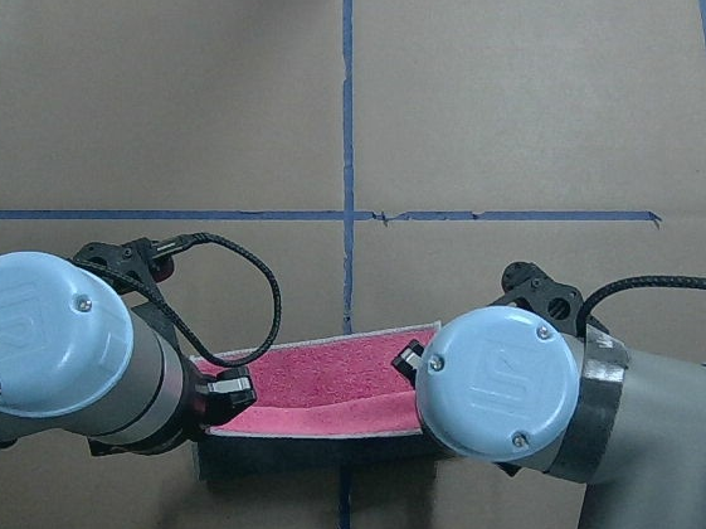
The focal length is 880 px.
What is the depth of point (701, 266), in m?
0.89
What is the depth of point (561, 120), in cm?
94.0
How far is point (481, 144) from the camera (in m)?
0.93
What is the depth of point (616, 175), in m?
0.92
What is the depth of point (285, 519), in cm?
78.9
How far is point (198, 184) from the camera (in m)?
0.91
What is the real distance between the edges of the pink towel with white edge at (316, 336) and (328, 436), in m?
0.12
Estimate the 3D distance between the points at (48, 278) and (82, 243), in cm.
50.0
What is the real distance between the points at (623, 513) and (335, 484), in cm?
39.5
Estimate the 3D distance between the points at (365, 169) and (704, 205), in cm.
34.9
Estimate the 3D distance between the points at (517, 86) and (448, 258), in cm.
21.8
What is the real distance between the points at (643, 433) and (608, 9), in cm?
70.0
